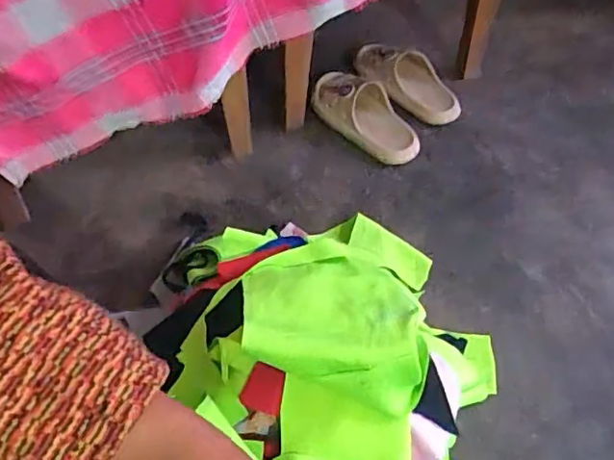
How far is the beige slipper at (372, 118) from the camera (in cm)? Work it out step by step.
Edge pixels: (318, 79), (419, 153)
Real span parallel to the image plane ≈ 20.4 cm
Apparent span = √((419 − 318)² + (153 − 79)²) = 125 px
Focal length ≈ 600 px
Distance from the camera = focal length × real span / apparent span = 600 × 20.4 / 125 = 97.9 cm
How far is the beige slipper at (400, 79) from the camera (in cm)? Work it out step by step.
Edge pixels: (365, 44), (459, 116)
Real span parallel to the image plane ≈ 20.7 cm
Apparent span = √((459 − 365)² + (116 − 44)²) = 118 px
Distance from the camera = focal length × real span / apparent span = 600 × 20.7 / 118 = 105.3 cm
